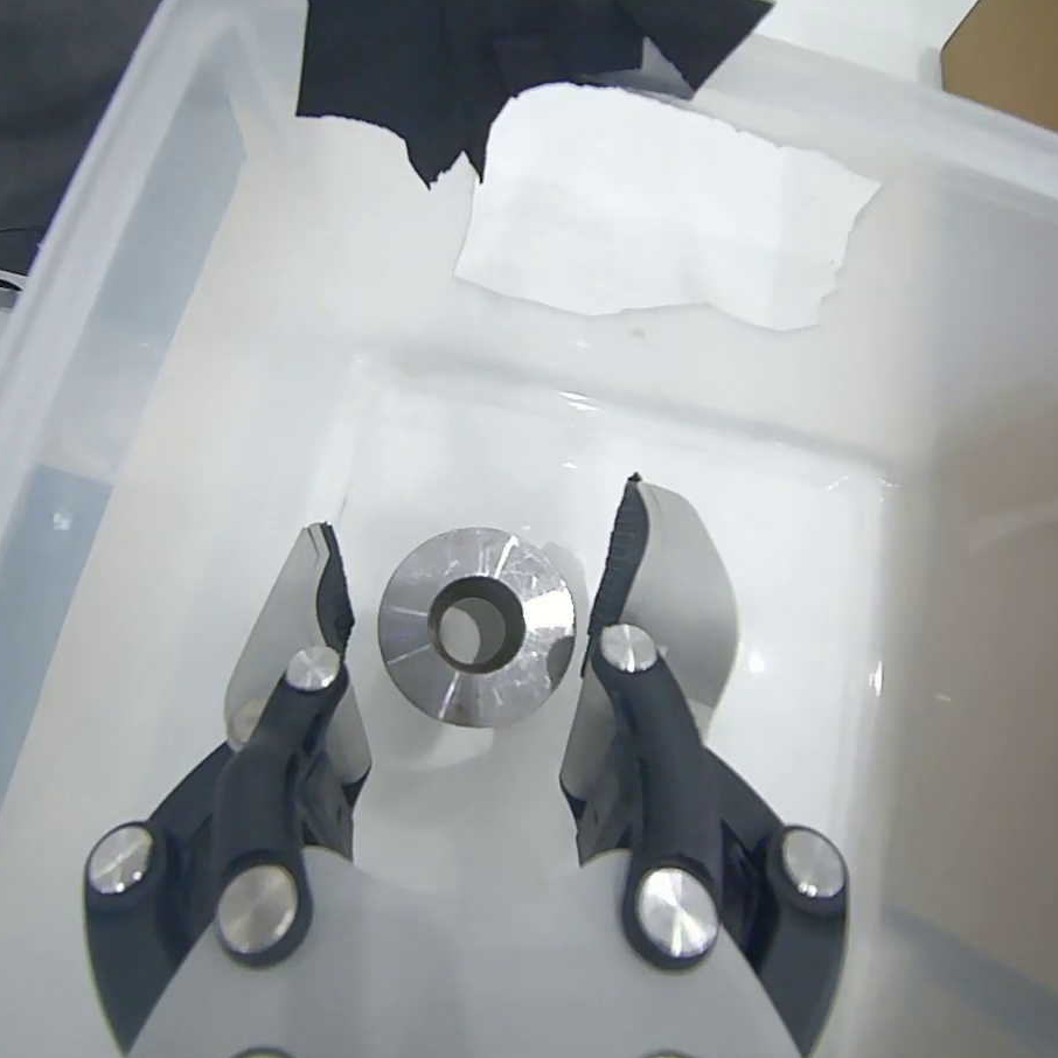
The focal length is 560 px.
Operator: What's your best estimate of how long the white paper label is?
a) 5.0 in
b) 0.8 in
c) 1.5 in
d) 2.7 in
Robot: d
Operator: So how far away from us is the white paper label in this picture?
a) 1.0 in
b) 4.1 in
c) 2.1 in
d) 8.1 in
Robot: b
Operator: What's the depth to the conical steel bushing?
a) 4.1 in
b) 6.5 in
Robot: a
